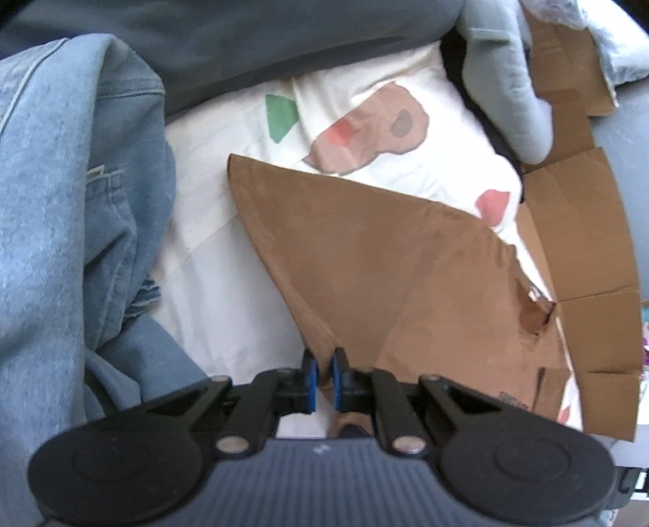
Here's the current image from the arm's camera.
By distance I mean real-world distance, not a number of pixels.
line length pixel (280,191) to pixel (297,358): 132 mm
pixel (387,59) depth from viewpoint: 233 mm
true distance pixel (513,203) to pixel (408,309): 233 mm
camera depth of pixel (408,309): 268 mm
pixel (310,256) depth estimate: 234 mm
